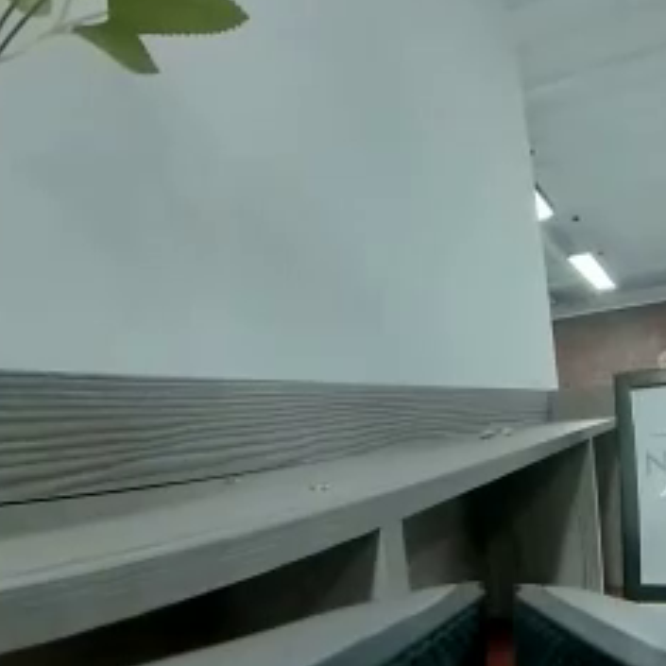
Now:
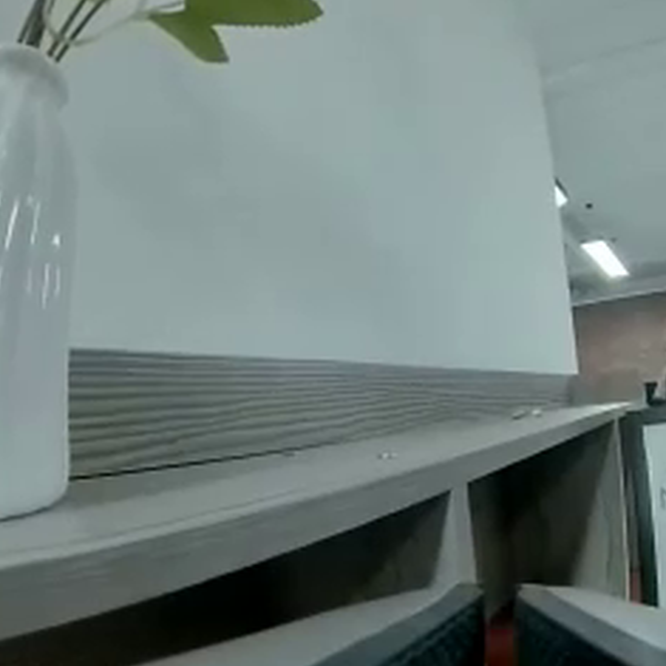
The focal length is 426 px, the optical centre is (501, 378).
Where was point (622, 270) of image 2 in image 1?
[608, 283]
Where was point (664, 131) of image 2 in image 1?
[650, 144]
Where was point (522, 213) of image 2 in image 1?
[497, 225]
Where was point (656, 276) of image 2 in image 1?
[643, 288]
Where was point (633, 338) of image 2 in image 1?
[619, 351]
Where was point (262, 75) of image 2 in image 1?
[213, 85]
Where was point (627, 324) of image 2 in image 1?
[613, 337]
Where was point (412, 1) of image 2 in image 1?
[386, 10]
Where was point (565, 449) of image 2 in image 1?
[540, 468]
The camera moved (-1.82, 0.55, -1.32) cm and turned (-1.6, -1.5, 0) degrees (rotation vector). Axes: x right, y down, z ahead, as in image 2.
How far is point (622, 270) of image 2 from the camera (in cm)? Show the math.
Match in image 1: (608, 283)
Lens distortion: small
Without the rotation = (608, 283) rotated by (1.6, 1.5, 0) degrees = (621, 270)
Disparity in x = 621 − 622 = -1 px, too small to triangulate
Depth by eye ≈ 388.8 cm
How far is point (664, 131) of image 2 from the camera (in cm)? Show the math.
Match in image 1: (650, 144)
Lens distortion: too large to triangulate
Depth by eye ≈ 252.3 cm
